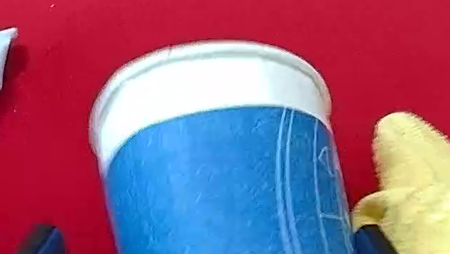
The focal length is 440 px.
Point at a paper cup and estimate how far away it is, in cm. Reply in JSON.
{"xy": [218, 161], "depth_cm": 9.0}
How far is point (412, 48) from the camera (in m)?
0.231
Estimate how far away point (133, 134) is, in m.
0.098
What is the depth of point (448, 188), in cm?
10.9
